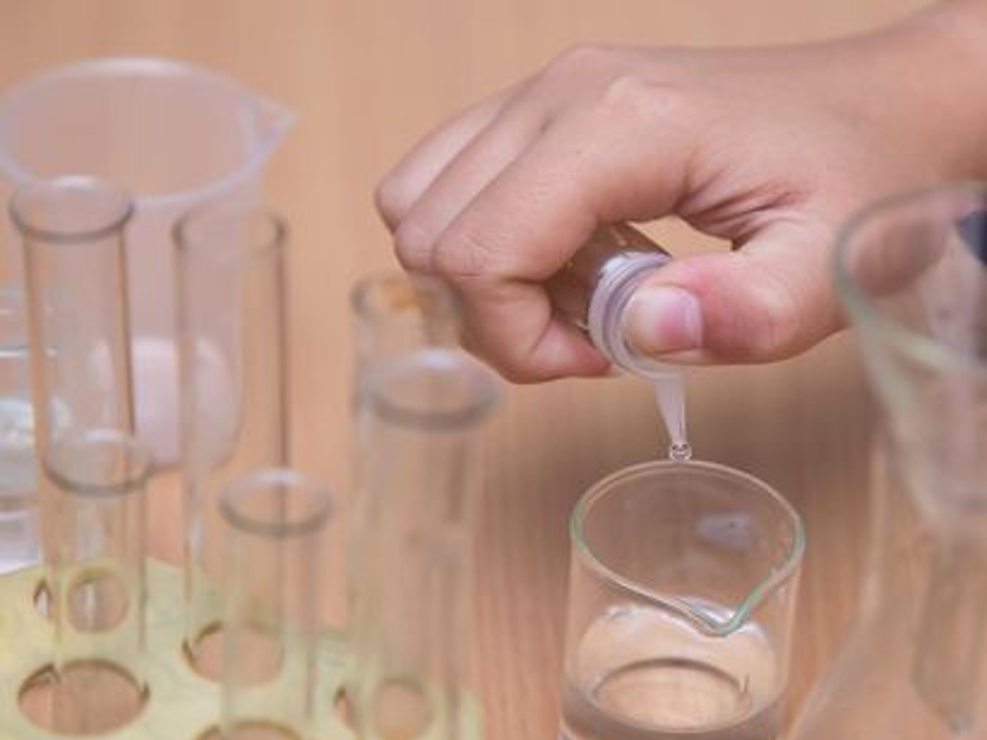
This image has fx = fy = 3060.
The glass cylinder at [82, 452]: how wide?
=> 0.8 inches, roughly.
